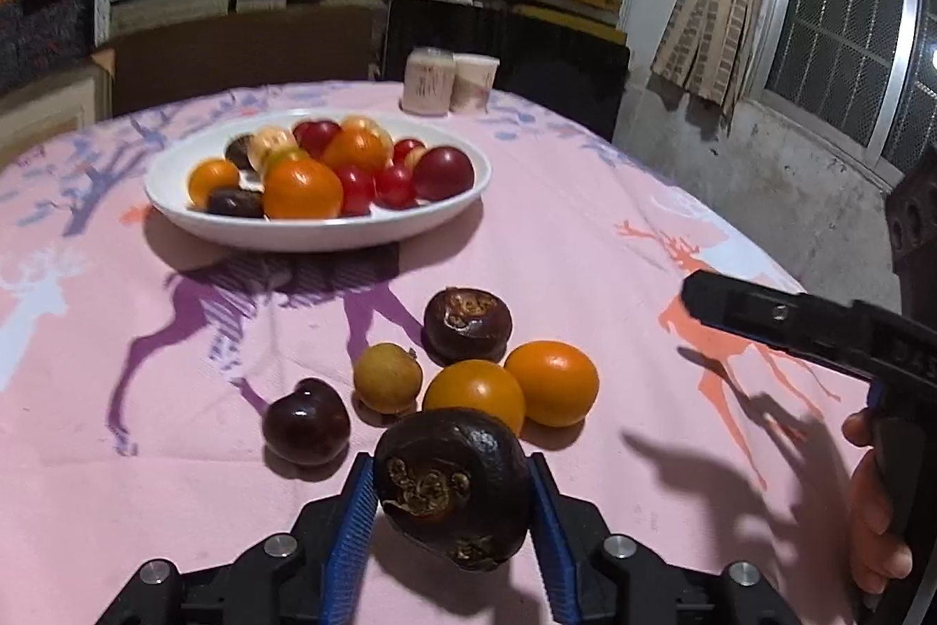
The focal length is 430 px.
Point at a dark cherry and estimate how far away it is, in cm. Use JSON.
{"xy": [305, 427], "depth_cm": 13.7}
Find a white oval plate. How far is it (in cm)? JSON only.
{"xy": [165, 180], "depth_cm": 23.6}
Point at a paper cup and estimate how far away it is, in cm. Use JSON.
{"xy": [476, 70], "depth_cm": 48.2}
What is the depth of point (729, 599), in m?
0.06
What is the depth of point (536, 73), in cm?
126.9
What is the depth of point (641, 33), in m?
1.27
